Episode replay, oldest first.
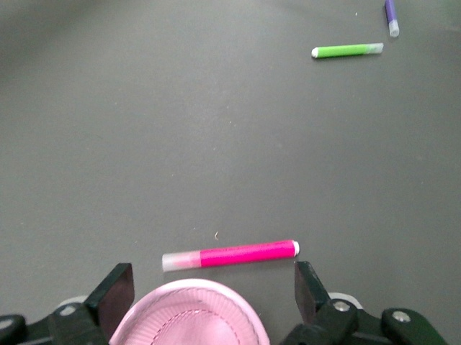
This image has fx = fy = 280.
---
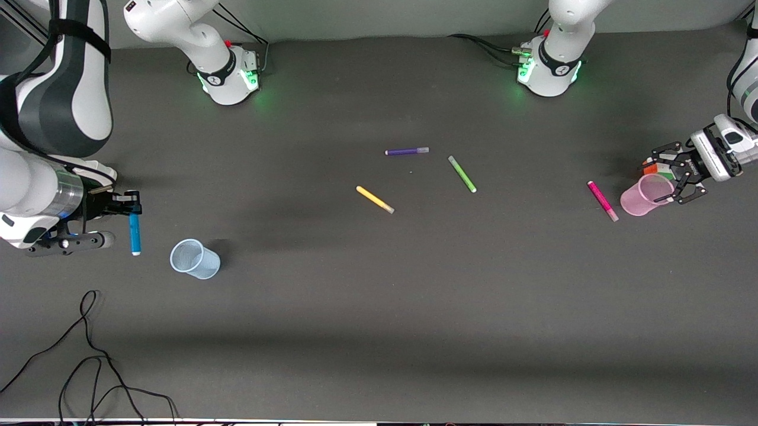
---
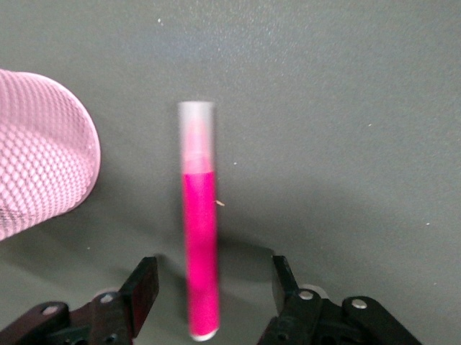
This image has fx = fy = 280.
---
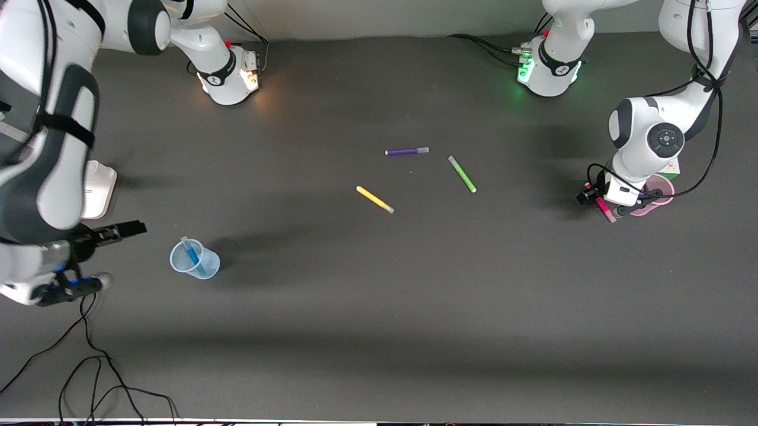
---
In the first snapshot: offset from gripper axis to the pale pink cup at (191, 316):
left by 25 millimeters, down by 62 millimeters
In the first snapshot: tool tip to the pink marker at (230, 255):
106 millimeters
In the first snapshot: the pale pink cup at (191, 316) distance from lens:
233 millimeters
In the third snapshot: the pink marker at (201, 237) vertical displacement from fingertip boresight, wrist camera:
up by 32 millimeters
